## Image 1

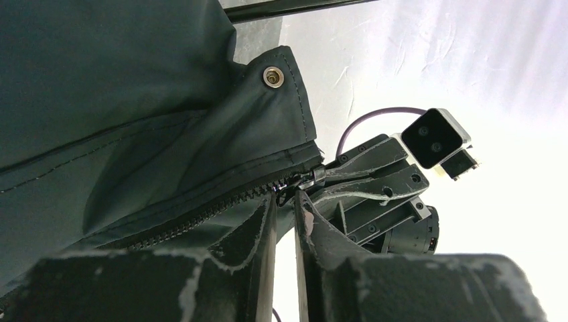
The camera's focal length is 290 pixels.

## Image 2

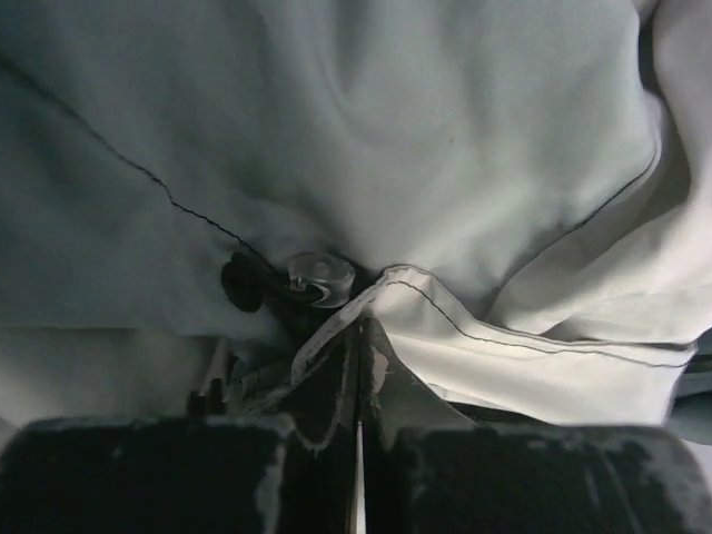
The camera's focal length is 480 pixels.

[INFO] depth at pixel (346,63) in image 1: 59.2 centimeters
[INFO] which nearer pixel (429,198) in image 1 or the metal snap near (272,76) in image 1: the metal snap near (272,76) in image 1
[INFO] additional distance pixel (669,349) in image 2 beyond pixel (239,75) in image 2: 6.7 centimeters
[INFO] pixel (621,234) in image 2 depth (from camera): 11.6 centimeters
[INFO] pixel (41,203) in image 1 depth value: 11.0 centimeters
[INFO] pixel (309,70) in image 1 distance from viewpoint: 60.4 centimeters
